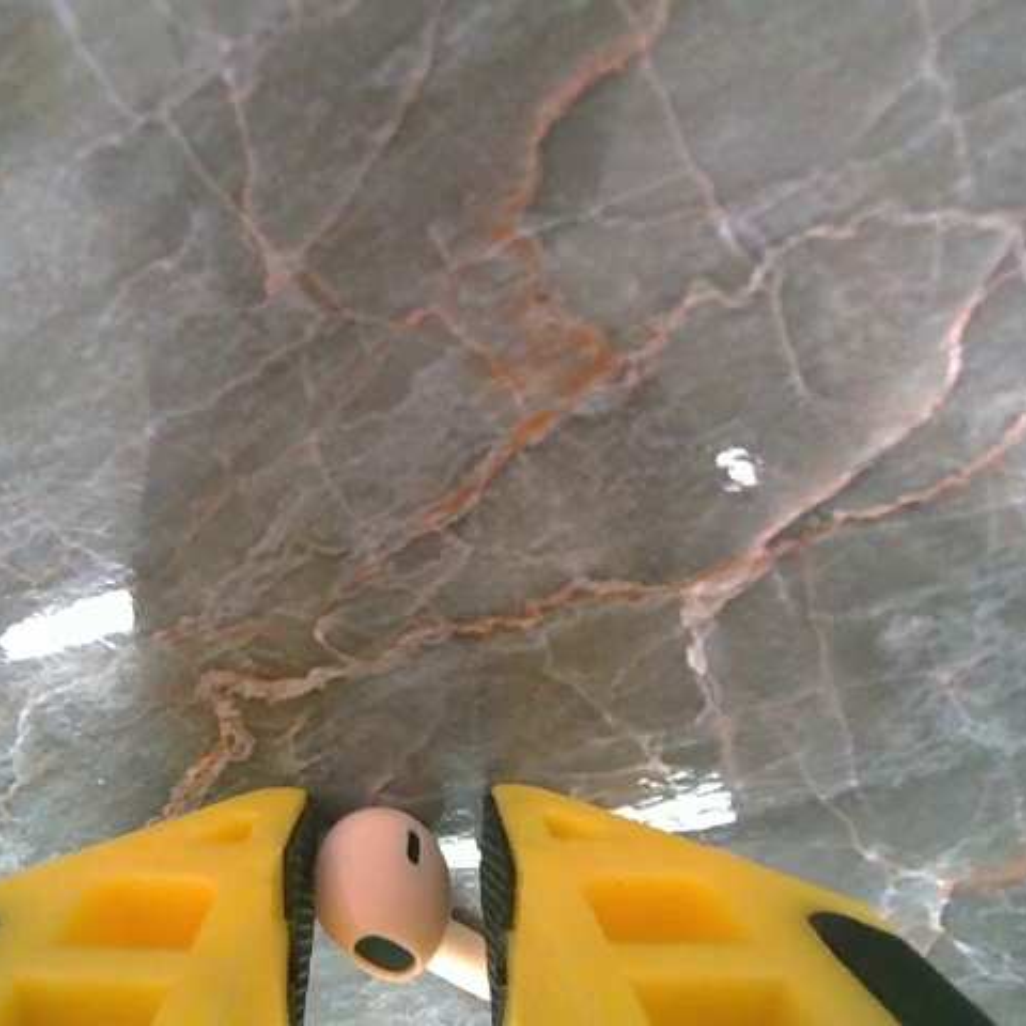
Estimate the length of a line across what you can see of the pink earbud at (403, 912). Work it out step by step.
True size ≈ 1.3 cm
Opposite edges: (337, 943), (451, 891)
Size in the image = sqrt((451 - 337)^2 + (943 - 891)^2) = 125 px
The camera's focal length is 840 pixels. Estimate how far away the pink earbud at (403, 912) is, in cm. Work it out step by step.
Distance from the camera = focal length * true size / size in the image = 840 * 1.3 / 125 = 8.7 cm
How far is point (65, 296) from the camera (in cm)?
6.7
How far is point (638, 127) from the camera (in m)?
0.061
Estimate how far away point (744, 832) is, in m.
0.091
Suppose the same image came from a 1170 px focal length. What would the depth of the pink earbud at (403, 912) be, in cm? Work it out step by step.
Distance from the camera = focal length * true size / size in the image = 1170 * 1.3 / 125 = 12.2 cm
